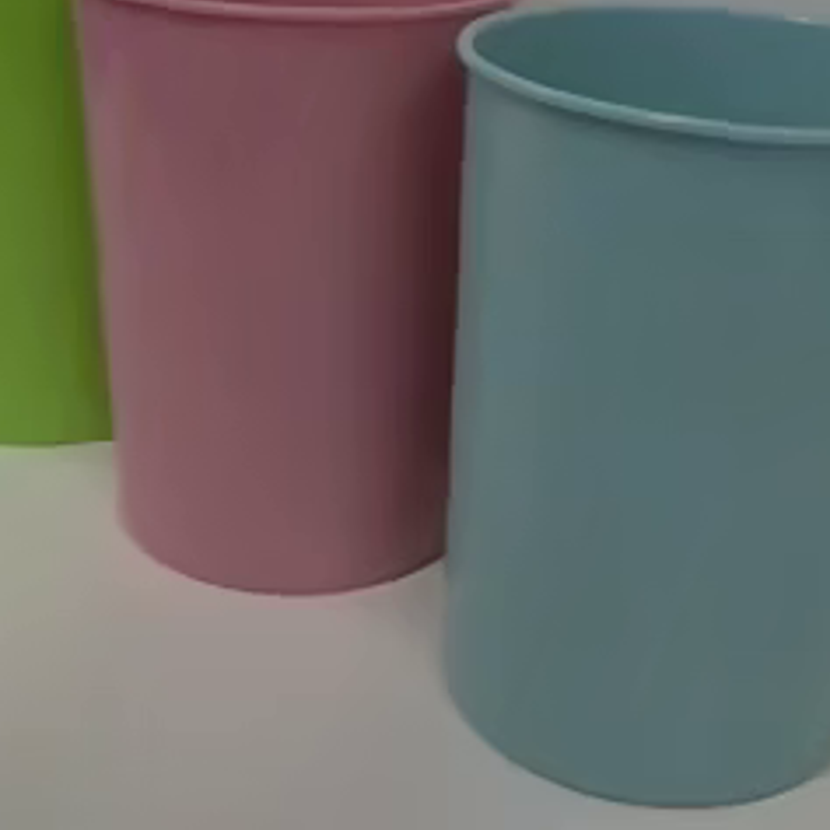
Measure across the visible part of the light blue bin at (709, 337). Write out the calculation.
Actual size ≈ 26.1 cm
Opposite edges: (723, 801), (745, 14)
Size in pixels = √((745 − 723)² + (801 − 14)²) = 787 px
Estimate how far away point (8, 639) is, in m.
0.51
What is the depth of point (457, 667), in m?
0.48
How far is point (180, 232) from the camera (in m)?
0.47
